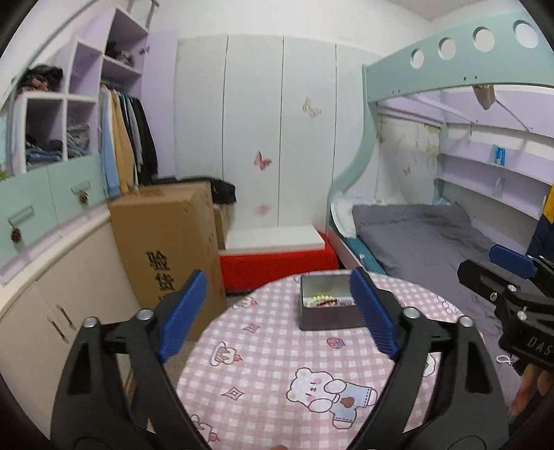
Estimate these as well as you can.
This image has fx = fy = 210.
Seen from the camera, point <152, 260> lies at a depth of 0.83 meters.
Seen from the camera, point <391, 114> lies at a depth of 1.39 meters.
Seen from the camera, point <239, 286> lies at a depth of 1.32 meters.
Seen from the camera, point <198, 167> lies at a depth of 1.40 meters.
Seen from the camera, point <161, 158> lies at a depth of 1.26 meters.
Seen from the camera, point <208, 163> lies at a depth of 1.40 meters.
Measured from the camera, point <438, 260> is 0.86 meters away.
